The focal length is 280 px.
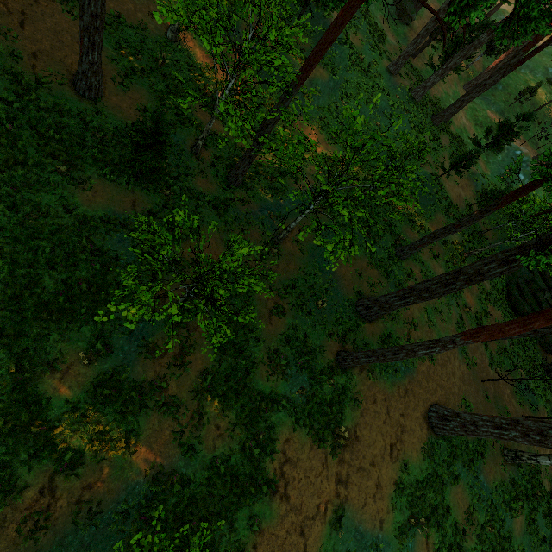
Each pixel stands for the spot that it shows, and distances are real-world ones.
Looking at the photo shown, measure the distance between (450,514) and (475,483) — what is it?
256 cm

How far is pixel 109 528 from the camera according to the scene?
26.0 feet

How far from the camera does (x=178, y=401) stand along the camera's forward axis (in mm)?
9734

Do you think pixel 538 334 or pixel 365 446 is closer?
pixel 365 446

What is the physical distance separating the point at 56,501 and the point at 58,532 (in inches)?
29.2

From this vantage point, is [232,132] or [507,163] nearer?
[232,132]

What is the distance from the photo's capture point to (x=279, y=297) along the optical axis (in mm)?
13734

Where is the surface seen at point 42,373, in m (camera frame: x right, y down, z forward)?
(-7.01, 2.94, 8.29)

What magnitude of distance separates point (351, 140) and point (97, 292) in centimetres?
1049

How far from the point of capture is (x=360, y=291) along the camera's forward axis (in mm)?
15914

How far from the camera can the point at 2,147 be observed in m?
9.67

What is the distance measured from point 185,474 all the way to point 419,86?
1259 inches

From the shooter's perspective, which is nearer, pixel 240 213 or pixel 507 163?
pixel 240 213

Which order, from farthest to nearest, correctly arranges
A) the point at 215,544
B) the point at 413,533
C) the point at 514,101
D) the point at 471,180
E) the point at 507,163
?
the point at 514,101 → the point at 507,163 → the point at 471,180 → the point at 413,533 → the point at 215,544

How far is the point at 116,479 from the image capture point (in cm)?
834

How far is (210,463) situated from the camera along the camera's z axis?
970cm

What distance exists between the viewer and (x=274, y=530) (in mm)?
10062

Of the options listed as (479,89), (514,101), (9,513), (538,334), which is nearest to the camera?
(9,513)

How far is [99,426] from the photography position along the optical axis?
334 inches

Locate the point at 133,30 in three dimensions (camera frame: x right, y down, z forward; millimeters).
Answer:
(-7620, -13100, 14734)

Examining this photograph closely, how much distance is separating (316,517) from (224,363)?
7013 millimetres

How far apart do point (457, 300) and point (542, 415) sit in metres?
10.6

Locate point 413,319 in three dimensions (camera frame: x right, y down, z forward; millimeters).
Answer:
(8255, 2614, 16562)
